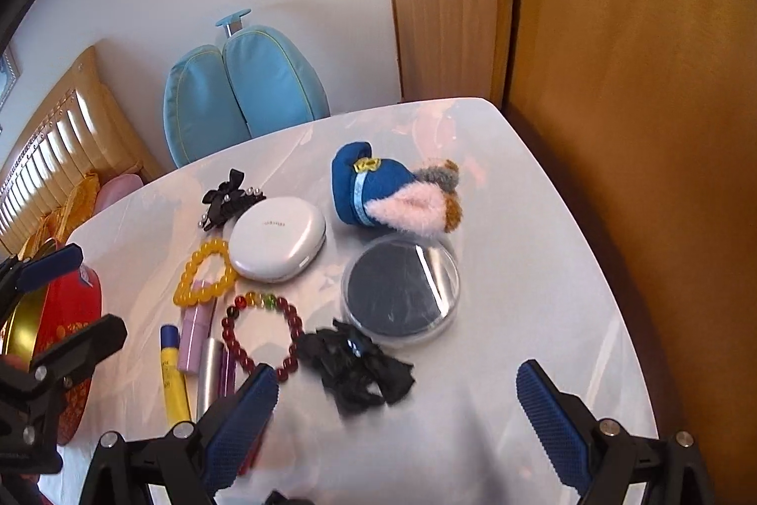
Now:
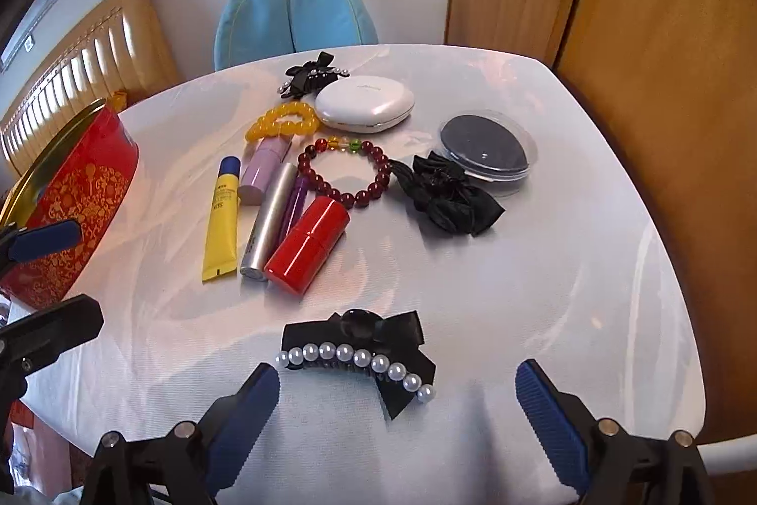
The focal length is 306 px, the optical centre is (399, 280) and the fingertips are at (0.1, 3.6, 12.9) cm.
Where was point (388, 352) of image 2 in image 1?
out of view
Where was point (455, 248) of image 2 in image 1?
[371, 419]
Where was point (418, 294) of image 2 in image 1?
[339, 473]
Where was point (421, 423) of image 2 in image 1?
out of view
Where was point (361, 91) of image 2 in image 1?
[266, 231]
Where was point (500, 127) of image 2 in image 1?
[410, 266]
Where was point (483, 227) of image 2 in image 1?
[397, 397]
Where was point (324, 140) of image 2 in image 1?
[241, 297]
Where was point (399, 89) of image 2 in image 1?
[306, 218]
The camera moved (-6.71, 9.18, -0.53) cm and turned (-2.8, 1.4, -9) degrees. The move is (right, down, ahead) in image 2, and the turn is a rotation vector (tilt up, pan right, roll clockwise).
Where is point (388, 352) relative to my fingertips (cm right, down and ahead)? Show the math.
Match in image 1: out of view, so can't triangulate
Depth by eye ~ 12.7 cm
Right of the camera = (x - centre x) * depth / focal length = (388 - 399) * 12.7 / 306 = -0.5 cm
Down from the camera = (y - centre y) * depth / focal length = (352 - 280) * 12.7 / 306 = 3.0 cm
From the fingertips = (right, down, depth) - fingertips = (-0.5, 3.0, 12.7) - (0.1, 3.6, 12.9) = (-0.6, -0.6, -0.2) cm
Would closing now pinch that exact spot? yes
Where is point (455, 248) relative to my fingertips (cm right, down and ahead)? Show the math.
Match in image 1: (371, 419)
Lens distortion: too large to triangulate
Depth by eye ~ 18.0 cm
Right of the camera = (x - centre x) * depth / focal length = (455 - 399) * 18.0 / 306 = 3.3 cm
Down from the camera = (y - centre y) * depth / focal length = (248 - 280) * 18.0 / 306 = -1.9 cm
From the fingertips = (right, down, depth) - fingertips = (3.3, -1.9, 18.0) - (0.1, 3.6, 12.9) = (3.2, -5.5, 5.1) cm
Would closing now pinch that exact spot? no
